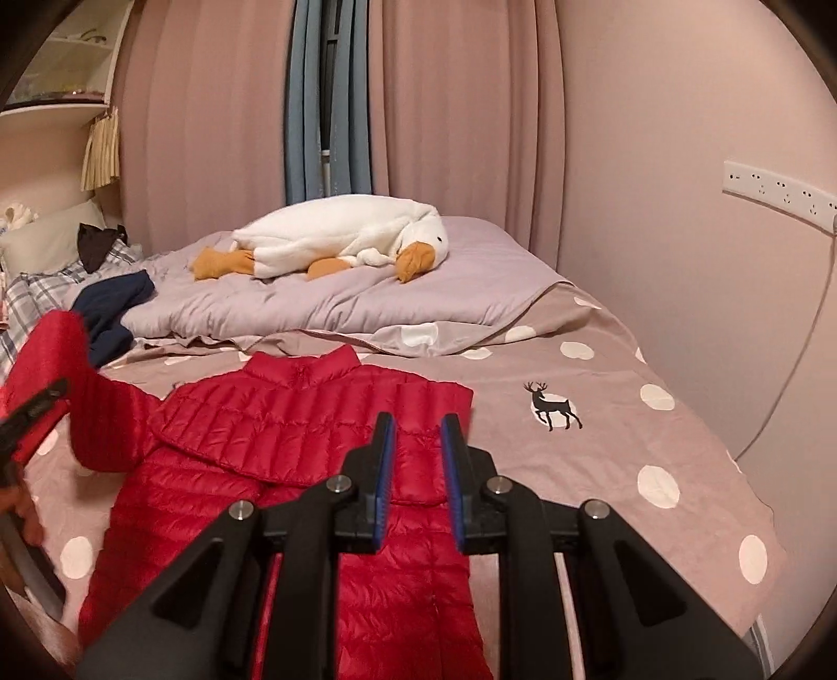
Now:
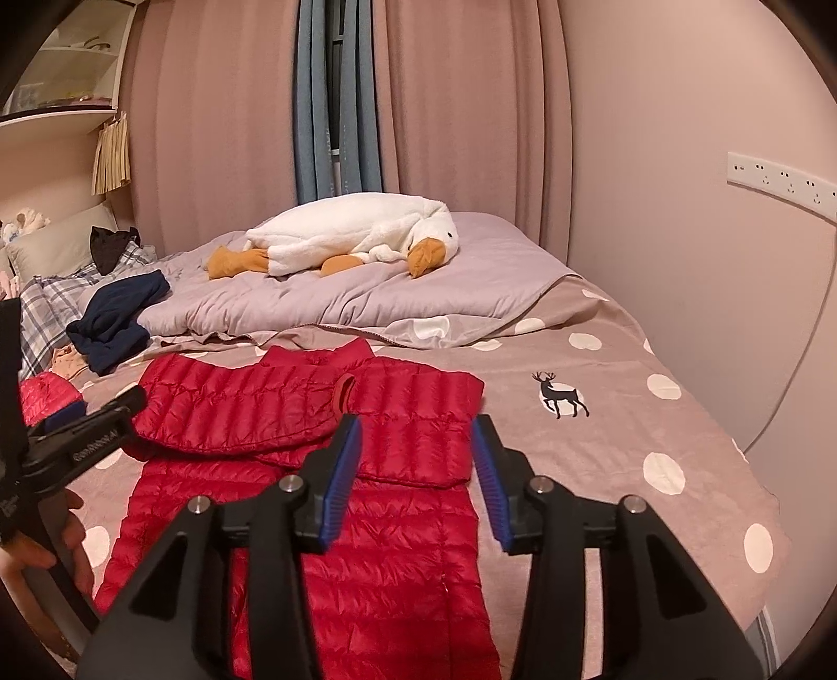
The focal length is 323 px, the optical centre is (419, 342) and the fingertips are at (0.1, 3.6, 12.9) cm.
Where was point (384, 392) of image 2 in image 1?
[367, 402]
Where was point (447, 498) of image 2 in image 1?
[436, 516]
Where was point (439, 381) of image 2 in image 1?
[425, 391]
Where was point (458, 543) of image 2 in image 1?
[449, 563]
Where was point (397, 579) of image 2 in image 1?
[386, 600]
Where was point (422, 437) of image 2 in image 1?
[407, 452]
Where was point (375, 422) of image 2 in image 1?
[357, 434]
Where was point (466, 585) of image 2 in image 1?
[459, 606]
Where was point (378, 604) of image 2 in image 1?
[367, 626]
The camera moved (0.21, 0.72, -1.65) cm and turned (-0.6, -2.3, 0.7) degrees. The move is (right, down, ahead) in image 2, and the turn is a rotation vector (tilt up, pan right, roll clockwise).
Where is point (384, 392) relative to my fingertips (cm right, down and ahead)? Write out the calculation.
In image 1: (367, 402)
Lens distortion: small
Corrected for the turn = (367, 402) rotated by (0.6, 2.3, -0.7) degrees = (381, 399)
Disparity in y = 399 - 392 = 7 px, too small to triangulate
Depth by eye: about 39.2 cm
Right of the camera = (x - centre x) * depth / focal length = (384 - 419) * 39.2 / 323 = -4.2 cm
Down from the camera = (y - centre y) * depth / focal length = (392 - 342) * 39.2 / 323 = 6.1 cm
From the fingertips = (right, down, depth) - fingertips = (-4.2, 6.1, 39.2) - (0.1, 3.6, 12.9) = (-4.3, 2.5, 26.3) cm
Would closing now pinch that exact spot? no
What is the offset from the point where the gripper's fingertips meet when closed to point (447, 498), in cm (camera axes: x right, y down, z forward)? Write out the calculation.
In image 1: (436, 516)
Lens distortion: too large to triangulate
Depth by eye: about 28.1 cm
Right of the camera: about 2.7 cm
Down from the camera: about 14.8 cm
From the fingertips = (right, down, depth) - fingertips = (2.7, 14.8, 28.1) - (0.1, 3.6, 12.9) = (2.6, 11.2, 15.2) cm
Would closing now pinch that exact spot? no
